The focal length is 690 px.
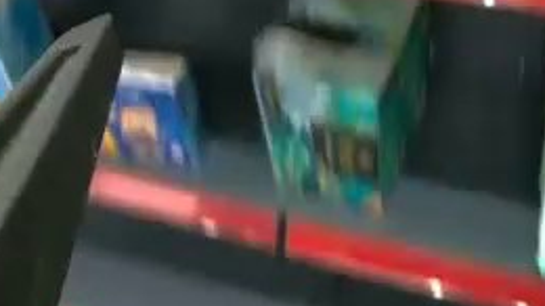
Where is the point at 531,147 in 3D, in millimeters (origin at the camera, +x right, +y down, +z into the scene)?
(296, -5, 764)

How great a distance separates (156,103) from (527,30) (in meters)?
0.429

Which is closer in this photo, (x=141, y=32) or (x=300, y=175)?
(x=300, y=175)

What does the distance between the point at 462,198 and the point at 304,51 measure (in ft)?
0.827

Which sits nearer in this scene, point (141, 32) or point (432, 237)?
point (432, 237)

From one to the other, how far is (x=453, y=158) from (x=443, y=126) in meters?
0.045

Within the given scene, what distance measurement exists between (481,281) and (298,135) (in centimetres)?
23.4

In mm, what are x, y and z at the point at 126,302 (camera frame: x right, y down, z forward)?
(-210, 216, 1050)

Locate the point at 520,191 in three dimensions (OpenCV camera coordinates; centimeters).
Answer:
(27.1, 4.3, 73.6)

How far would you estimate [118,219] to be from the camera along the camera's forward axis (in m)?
1.155

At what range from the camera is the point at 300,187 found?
0.752 m

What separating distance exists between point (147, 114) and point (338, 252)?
0.247 metres

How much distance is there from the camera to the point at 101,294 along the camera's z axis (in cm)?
106.1

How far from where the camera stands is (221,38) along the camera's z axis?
0.895m

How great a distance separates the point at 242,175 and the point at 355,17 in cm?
22.4

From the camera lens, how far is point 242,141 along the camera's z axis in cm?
81.1

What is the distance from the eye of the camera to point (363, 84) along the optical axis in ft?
2.025

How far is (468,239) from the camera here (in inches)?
27.67

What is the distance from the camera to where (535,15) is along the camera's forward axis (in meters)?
0.752

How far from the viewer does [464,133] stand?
31.02 inches
